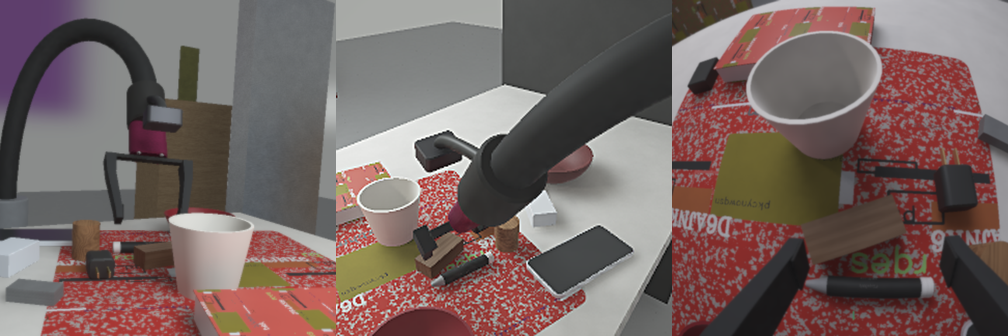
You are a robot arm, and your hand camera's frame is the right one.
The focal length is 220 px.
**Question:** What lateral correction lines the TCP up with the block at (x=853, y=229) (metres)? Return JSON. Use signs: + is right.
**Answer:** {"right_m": -0.014}

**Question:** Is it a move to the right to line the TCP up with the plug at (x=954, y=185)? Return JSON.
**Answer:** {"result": true}

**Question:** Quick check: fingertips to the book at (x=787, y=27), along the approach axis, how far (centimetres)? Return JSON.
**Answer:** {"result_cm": 16.6}

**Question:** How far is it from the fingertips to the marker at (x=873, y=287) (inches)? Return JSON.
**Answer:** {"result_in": 1.6}

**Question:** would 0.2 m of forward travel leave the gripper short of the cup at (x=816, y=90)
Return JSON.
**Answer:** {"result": false}

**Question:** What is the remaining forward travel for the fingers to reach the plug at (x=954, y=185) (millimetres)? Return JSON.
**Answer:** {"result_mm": 53}

